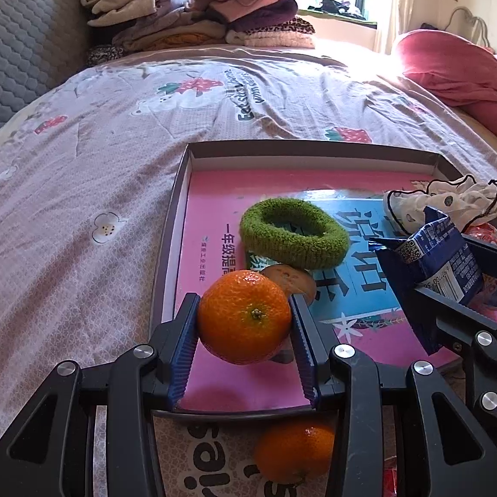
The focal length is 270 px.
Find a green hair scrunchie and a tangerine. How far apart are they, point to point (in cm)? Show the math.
Green hair scrunchie: pixel (321, 250), depth ~ 14.5 cm
Tangerine: pixel (245, 314), depth ~ 9.8 cm
Gap in the image plane ~ 4.7 cm
Depth gap = 14.5 - 9.8 = 4.7 cm
Distance = sqrt(gap in the image plane**2 + depth gap**2) = sqrt(4.7**2 + 4.7**2) = 6.6 cm
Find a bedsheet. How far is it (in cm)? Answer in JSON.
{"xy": [33, 269], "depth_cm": 16.0}
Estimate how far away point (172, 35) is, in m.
0.85
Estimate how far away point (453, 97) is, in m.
0.53
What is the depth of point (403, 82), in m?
0.52
